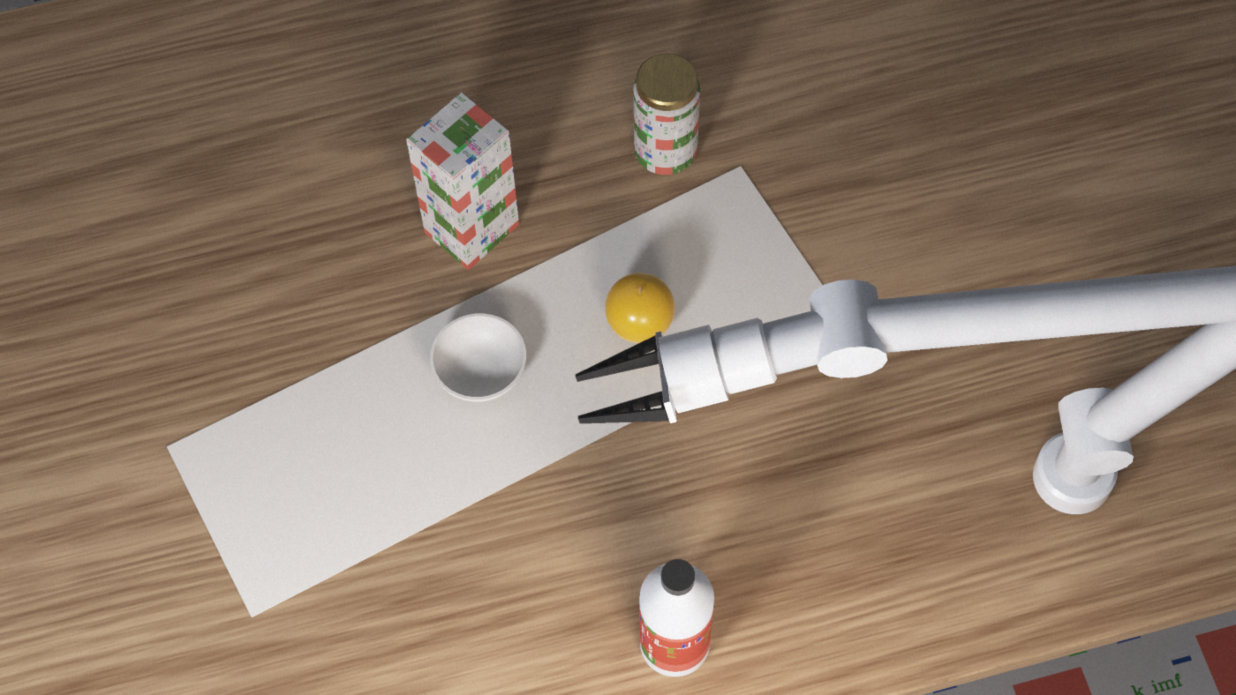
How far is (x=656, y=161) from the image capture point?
6.985 ft

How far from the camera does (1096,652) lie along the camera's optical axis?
2.697 m

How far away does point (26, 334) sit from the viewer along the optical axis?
6.819 feet

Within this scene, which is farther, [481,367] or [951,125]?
[951,125]

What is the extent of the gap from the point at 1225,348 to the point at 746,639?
53.3 centimetres

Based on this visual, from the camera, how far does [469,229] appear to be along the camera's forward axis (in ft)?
6.699

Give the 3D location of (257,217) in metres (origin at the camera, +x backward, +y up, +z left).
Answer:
(-2.139, 0.140, 0.387)

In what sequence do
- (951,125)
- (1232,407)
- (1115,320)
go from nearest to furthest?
(1115,320) → (1232,407) → (951,125)

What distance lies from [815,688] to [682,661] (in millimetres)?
136

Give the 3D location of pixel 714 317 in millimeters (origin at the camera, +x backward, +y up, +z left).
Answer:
(-2077, 32, -101)

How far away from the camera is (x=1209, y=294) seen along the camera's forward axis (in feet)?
5.375

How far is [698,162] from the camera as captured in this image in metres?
2.163

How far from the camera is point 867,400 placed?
2.034 meters

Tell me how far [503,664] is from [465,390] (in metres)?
0.292

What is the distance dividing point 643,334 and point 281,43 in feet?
1.852

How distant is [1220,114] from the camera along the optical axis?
7.163ft

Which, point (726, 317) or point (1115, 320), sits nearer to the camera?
point (1115, 320)
